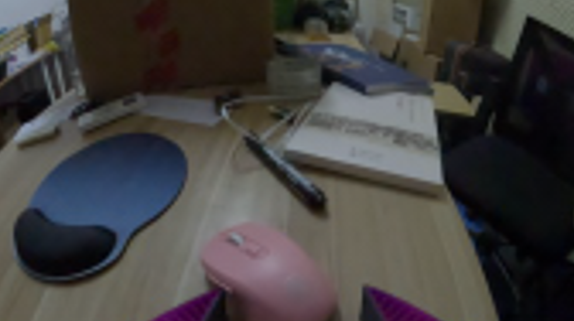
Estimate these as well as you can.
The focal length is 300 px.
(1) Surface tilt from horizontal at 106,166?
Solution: approx. 0 deg
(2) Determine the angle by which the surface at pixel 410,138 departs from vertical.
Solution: approx. 90 deg
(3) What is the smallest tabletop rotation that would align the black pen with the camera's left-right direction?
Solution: approx. 55 deg
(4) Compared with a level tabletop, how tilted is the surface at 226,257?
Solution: approx. 13 deg
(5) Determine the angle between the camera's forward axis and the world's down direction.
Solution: approx. 55 deg
